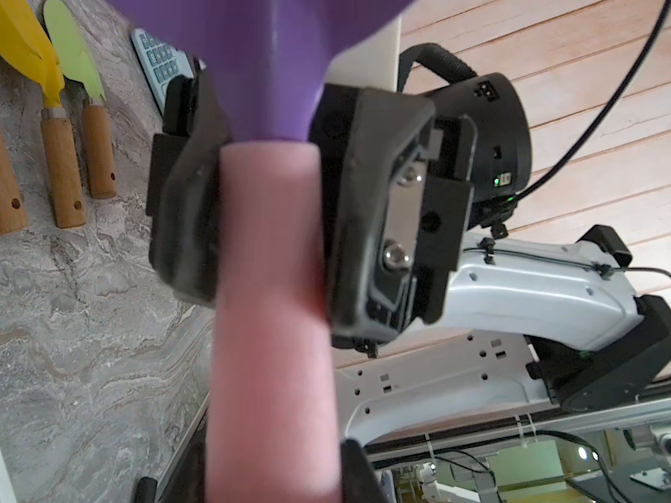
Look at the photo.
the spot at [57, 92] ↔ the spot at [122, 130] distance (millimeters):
137
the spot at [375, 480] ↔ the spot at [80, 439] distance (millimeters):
309
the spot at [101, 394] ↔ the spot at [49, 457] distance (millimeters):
64
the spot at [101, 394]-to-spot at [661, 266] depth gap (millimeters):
420
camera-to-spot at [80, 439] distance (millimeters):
318
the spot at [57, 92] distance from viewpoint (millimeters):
323
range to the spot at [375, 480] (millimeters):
86
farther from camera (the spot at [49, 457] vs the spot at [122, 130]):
spot at [122, 130]
